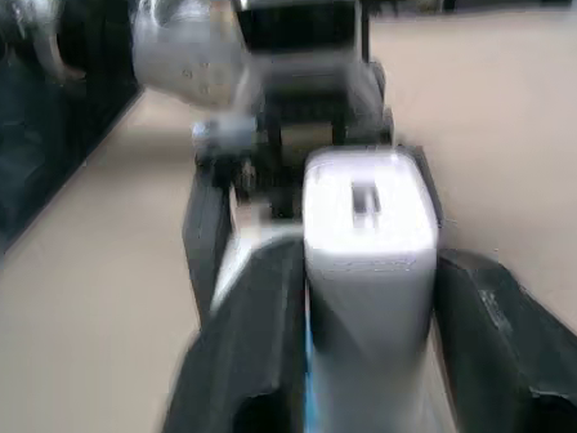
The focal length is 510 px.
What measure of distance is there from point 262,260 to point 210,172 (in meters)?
0.104

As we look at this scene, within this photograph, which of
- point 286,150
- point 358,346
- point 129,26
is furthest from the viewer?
point 129,26

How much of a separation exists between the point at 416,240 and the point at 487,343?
0.070ft

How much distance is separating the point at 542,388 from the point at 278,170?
0.146 metres

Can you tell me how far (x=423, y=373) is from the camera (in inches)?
3.78

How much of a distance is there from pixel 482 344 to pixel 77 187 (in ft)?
0.910

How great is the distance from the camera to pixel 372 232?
0.280 feet

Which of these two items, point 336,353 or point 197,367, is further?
point 336,353

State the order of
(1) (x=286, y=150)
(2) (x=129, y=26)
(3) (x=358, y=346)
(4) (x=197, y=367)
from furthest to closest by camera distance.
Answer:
(2) (x=129, y=26) → (1) (x=286, y=150) → (3) (x=358, y=346) → (4) (x=197, y=367)

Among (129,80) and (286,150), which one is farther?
(129,80)

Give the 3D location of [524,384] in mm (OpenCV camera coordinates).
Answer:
(29, 20, 60)

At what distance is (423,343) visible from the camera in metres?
0.092

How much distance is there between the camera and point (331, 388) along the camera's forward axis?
9.6 cm

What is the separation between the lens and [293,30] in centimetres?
16.4

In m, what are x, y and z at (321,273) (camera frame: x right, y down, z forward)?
(0.006, 0.010, 0.085)

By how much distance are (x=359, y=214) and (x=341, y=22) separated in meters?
0.095

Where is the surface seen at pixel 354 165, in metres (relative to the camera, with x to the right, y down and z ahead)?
(0.014, -0.011, 0.105)

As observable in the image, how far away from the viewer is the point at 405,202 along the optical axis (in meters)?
0.092

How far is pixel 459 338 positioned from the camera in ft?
0.262

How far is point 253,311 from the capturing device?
0.074m

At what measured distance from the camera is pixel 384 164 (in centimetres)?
10.4

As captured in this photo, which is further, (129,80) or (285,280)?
(129,80)
